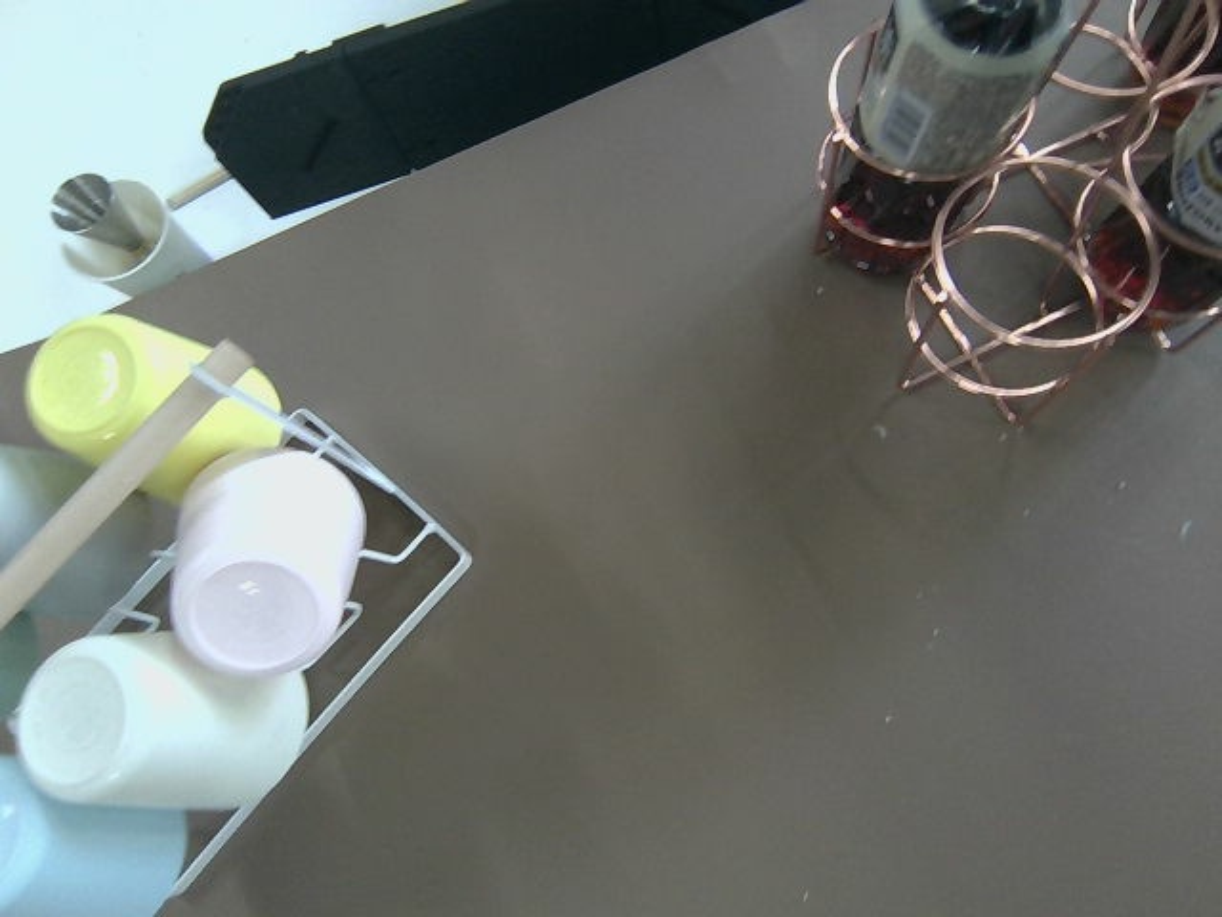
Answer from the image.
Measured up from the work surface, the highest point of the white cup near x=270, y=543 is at 17.0 centimetres.
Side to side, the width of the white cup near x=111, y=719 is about 6.3 centimetres.
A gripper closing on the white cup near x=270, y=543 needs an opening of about 6.2 centimetres.
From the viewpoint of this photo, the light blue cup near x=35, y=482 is 36.3 centimetres away.
